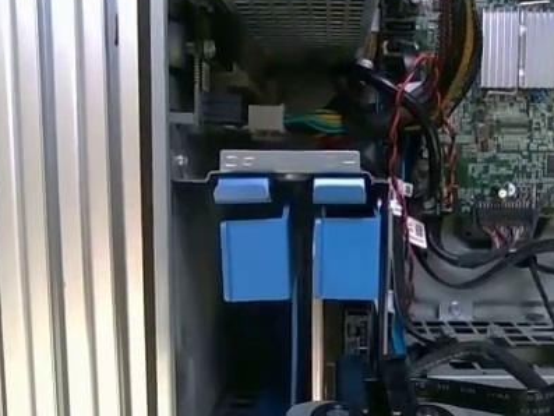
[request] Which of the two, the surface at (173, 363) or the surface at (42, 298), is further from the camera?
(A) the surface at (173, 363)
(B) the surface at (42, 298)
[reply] (B) the surface at (42, 298)
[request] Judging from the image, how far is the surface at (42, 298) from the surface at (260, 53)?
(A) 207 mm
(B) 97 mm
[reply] (A) 207 mm
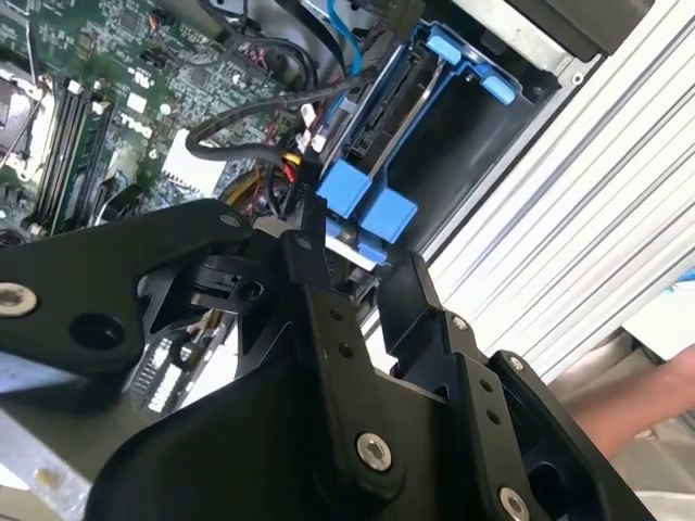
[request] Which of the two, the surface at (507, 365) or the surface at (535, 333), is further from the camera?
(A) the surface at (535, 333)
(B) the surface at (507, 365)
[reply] (A) the surface at (535, 333)
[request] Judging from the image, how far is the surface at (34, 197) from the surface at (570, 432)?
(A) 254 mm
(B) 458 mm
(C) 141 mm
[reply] (B) 458 mm
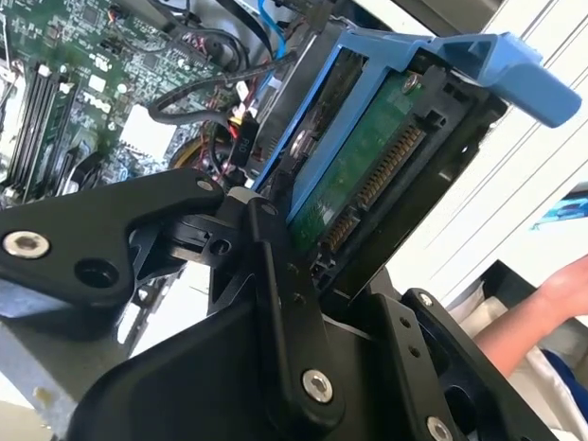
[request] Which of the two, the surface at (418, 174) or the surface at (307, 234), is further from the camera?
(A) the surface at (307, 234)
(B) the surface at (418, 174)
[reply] (A) the surface at (307, 234)
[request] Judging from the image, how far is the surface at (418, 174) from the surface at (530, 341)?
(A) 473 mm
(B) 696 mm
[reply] (B) 696 mm
